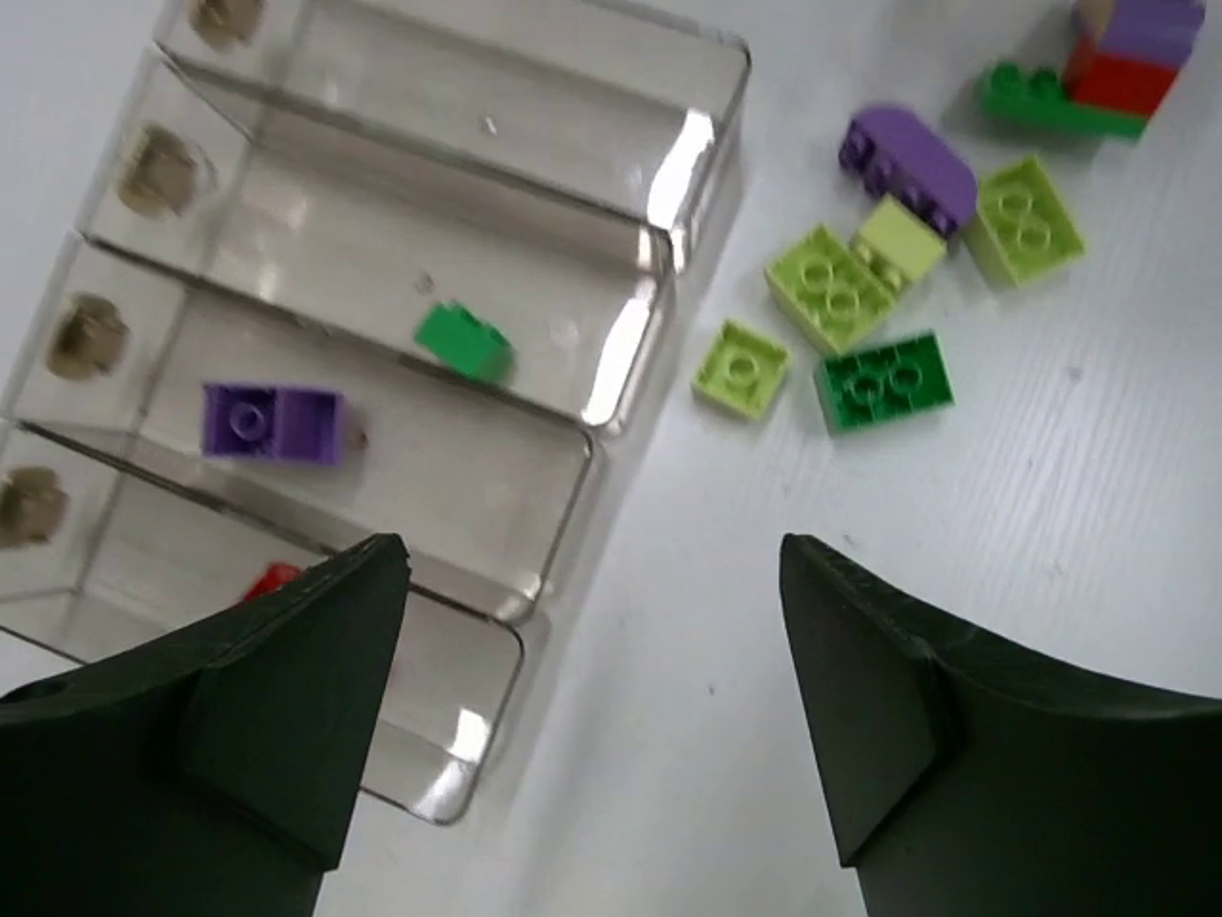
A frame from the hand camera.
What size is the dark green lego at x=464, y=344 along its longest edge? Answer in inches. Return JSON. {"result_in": 1.8}
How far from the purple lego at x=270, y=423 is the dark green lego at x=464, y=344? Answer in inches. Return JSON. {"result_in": 3.5}
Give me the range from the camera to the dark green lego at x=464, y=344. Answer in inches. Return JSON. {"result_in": 12.1}
